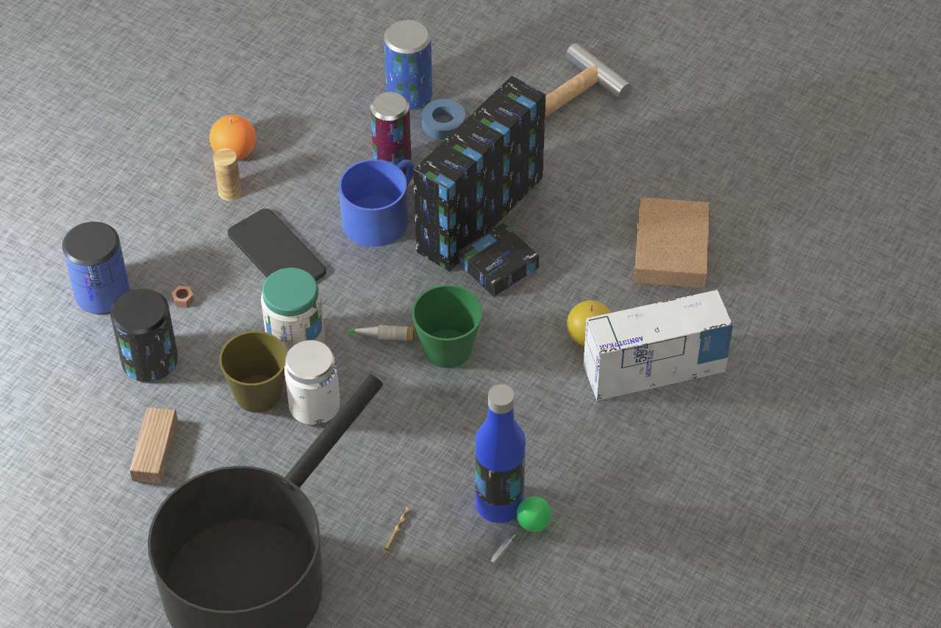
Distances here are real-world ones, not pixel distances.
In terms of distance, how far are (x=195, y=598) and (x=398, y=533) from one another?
26.0 centimetres

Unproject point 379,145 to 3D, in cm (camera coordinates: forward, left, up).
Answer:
(286.2, 12.4, 23.1)

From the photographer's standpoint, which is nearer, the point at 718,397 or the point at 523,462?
the point at 523,462

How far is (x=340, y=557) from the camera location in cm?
255.2

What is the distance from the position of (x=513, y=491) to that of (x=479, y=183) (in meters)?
0.449

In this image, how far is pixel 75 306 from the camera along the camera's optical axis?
2789 millimetres

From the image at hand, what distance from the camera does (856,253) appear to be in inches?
111.85

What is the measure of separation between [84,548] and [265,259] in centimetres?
48.9

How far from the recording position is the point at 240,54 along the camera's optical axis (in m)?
3.074

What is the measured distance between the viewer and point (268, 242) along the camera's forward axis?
2845 millimetres

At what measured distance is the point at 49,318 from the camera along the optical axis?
277.7 centimetres

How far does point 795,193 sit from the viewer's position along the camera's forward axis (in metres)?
2.906

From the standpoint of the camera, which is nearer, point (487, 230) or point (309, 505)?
point (309, 505)

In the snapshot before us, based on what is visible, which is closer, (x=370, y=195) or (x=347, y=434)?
(x=347, y=434)

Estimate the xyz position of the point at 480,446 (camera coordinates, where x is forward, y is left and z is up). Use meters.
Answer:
(2.477, -0.012, -0.157)

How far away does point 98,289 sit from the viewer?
2.736 m

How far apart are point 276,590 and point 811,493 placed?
2.211 feet
